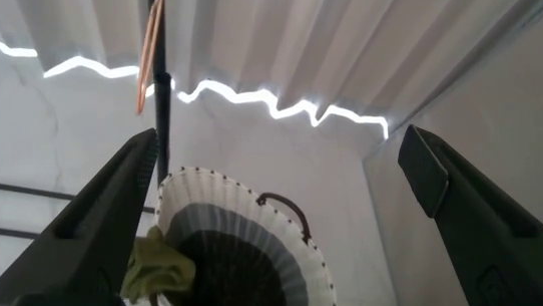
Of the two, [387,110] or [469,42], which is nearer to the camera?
[469,42]

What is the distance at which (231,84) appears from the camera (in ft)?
4.660

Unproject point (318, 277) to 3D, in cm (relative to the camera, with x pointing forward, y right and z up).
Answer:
(72.5, 10.1, -27.4)

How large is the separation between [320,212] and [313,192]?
0.086 meters

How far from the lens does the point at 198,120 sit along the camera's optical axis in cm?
135.6

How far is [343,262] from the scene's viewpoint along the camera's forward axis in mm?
1216

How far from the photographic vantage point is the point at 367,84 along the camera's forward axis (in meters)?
1.407

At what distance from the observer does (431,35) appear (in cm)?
120.3

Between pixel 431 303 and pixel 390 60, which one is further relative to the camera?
pixel 390 60

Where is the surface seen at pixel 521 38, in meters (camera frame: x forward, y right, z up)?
(0.968, 0.727, 0.333)

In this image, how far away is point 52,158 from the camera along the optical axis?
111.0cm

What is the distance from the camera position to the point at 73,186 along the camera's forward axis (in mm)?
1079

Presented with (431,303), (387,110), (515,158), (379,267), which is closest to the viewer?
(515,158)

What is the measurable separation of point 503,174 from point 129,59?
136.9cm

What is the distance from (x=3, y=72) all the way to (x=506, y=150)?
177.4 centimetres

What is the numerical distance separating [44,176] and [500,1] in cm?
163.3

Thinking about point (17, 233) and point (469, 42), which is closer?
point (17, 233)

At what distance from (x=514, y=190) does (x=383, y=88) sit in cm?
67.6

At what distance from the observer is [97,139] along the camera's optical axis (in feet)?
3.901

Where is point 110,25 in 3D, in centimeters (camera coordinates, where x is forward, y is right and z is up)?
(116.9, -60.5, 47.8)

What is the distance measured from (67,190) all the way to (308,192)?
0.880 m

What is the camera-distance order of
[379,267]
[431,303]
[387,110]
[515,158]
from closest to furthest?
1. [515,158]
2. [431,303]
3. [379,267]
4. [387,110]

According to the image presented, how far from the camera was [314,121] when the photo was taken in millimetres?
1509
